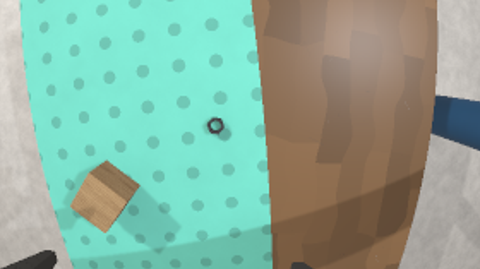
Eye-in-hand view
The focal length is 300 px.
How far forward is the surface at (187,146), measured from the fingertips along where the gripper points, in inches?
approx. 11.7 in
How far must I translate sideways so my jaws align with the block located at (103,196), in inches?
left 4.7 in
Is the surface at (103,139) on the left or right of the gripper as seen in the photo?
left
How much more must the gripper move forward for its fingers to be level with the block located at (103,196), in inches?
approx. 9.6 in
remaining gripper advance to the surface at (103,139), in inches?
approx. 11.9 in
How far in the gripper's pointing direction does the surface at (168,204) lie beyond the fingertips, in inches?
approx. 11.8 in
